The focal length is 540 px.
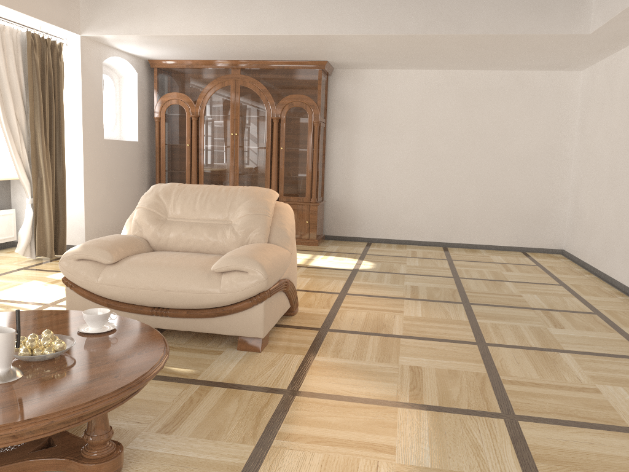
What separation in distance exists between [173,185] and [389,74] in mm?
4202

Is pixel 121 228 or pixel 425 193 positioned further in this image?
pixel 425 193

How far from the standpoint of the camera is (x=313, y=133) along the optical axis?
22.6 feet

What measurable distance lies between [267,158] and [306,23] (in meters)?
2.09

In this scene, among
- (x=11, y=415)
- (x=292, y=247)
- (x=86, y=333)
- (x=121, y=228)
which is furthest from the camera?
(x=121, y=228)

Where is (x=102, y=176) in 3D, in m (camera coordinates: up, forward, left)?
(0.69, 6.28, 2.44)

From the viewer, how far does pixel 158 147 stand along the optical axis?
723 centimetres

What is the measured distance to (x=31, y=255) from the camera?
545 cm

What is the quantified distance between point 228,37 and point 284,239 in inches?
113

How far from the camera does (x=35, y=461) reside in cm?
182

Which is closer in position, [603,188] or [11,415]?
[11,415]

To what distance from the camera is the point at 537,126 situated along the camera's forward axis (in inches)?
272

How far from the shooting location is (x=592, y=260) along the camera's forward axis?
5.94 meters

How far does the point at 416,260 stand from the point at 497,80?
263 cm

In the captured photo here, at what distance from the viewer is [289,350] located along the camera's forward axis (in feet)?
10.4

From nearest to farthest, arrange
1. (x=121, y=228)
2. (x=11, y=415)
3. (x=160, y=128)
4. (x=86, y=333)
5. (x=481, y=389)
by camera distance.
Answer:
(x=11, y=415)
(x=86, y=333)
(x=481, y=389)
(x=121, y=228)
(x=160, y=128)

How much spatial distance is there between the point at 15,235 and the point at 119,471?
16.5ft

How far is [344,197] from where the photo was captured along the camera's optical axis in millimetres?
7462

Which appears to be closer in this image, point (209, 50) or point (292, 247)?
point (292, 247)

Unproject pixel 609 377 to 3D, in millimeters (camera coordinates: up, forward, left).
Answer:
(-763, 2937, -1591)

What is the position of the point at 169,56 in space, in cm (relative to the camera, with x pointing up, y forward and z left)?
(223, 680, 181)

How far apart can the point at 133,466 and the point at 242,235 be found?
72.4 inches

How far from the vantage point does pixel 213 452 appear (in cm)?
206
